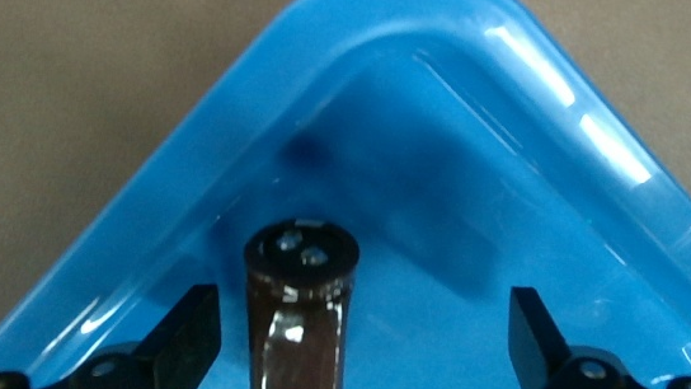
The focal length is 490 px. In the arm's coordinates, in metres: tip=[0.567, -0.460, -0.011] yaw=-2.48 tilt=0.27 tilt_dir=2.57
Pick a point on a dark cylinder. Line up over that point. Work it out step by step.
Dark cylinder: pixel (302, 261)
Spot straight below the gripper: (364, 313)
Gap right in the image ≈ -0.016 m
Gap up in the image ≈ 0.040 m
Image right, in the arm's axes = (cos(yaw), sin(yaw)) = (cos(-2.48), sin(-2.48)) = (-0.789, -0.614)
Image up, in the arm's axes = (-sin(yaw), cos(yaw)) = (0.614, -0.789)
Move = gap right × image right + gap up × image up = -0.016 × (-0.789, -0.614) + 0.040 × (0.614, -0.789) = (0.037, -0.022) m
New position = tip + move = (0.567, -0.460) + (0.037, -0.022) = (0.604, -0.482) m
Distance to move = √(0.037² + (-0.022)²) = 0.043 m
Lined up before the move (within 0.02 m)? 0.043 ≥ 0.02, so no
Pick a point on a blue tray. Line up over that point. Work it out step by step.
Blue tray: pixel (407, 109)
Spot straight below the gripper: (364, 313)
Gap right in the image ≈ 0.014 m
Gap up in the image ≈ 0.073 m
Image right, in the arm's axes = (cos(yaw), sin(yaw)) = (cos(-2.48), sin(-2.48)) = (-0.789, -0.614)
Image up, in the arm's axes = (-sin(yaw), cos(yaw)) = (0.614, -0.789)
Move = gap right × image right + gap up × image up = 0.014 × (-0.789, -0.614) + 0.073 × (0.614, -0.789) = (0.034, -0.066) m
New position = tip + move = (0.567, -0.460) + (0.034, -0.066) = (0.601, -0.526) m
Distance to move = √(0.034² + (-0.066)²) = 0.074 m
Lined up before the move (within 0.02 m)? 0.074 ≥ 0.02, so no
